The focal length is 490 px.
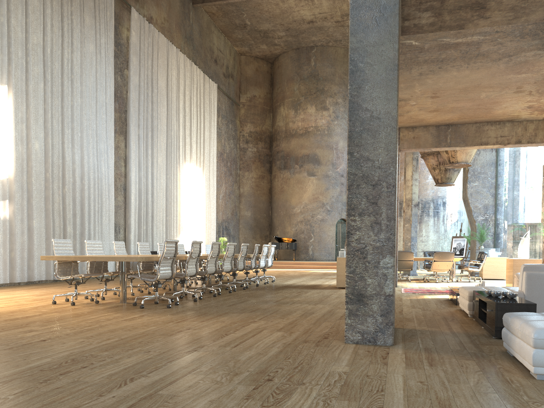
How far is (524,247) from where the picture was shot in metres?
28.4

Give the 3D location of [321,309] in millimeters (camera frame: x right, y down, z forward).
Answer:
(731, 1556, 7115)

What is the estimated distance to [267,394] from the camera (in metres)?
2.82

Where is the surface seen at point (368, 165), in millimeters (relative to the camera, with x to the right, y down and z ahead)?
(887, -348, 4593)

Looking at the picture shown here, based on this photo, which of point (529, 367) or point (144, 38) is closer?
point (529, 367)

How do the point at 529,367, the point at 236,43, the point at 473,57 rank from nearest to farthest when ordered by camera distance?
the point at 529,367 → the point at 473,57 → the point at 236,43

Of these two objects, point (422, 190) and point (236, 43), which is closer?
point (422, 190)

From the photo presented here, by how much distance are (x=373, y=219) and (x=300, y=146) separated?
22.3 m

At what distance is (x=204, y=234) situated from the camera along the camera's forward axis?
21.8m

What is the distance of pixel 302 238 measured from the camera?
2612cm

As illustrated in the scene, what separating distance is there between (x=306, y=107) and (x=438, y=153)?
871 centimetres

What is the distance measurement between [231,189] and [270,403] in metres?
23.6

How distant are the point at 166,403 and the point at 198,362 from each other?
3.40 ft

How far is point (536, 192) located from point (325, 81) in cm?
1439

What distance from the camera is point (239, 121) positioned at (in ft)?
91.0

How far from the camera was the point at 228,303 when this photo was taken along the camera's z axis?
308 inches

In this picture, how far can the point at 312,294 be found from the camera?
9729mm

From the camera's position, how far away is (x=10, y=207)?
437 inches

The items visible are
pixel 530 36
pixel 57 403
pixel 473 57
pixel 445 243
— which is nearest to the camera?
pixel 57 403

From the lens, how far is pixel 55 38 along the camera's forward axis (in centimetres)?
1296

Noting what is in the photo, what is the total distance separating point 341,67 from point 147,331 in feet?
78.9

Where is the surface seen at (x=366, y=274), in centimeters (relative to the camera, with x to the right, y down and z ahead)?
(88, 65, 450)

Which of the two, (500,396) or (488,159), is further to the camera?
(488,159)
